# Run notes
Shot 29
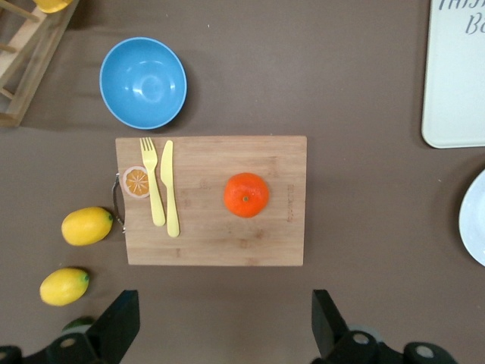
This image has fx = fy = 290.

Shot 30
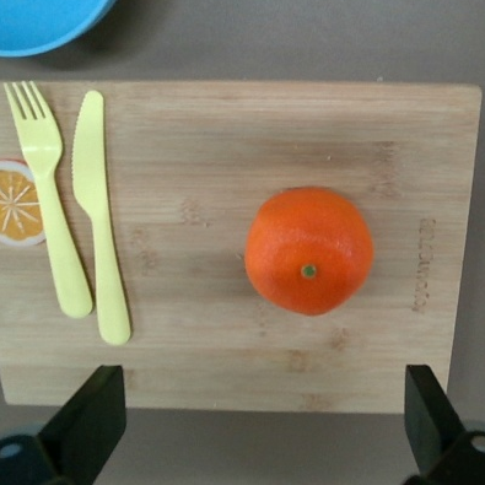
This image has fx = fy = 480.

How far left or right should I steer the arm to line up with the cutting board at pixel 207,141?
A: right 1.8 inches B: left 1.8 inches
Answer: B
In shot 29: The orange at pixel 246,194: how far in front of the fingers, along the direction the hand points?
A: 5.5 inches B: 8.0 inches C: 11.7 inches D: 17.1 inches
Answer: C
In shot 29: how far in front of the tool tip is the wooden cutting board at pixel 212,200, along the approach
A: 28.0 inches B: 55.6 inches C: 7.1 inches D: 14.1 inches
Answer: D
